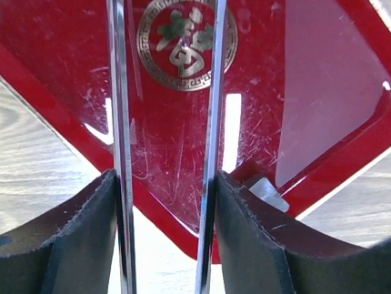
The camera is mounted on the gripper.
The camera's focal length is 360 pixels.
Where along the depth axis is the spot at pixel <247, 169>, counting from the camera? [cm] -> Somewhere near 21.6 centimetres.
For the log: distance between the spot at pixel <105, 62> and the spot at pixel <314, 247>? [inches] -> Around 5.9 inches, point to point.
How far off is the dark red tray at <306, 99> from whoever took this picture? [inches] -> Its depth is about 8.1 inches.
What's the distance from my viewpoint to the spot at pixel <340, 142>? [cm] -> Its depth is about 21.5 centimetres.
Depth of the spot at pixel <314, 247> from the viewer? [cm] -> Around 7.1 centimetres.
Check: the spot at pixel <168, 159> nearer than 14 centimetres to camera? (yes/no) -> no
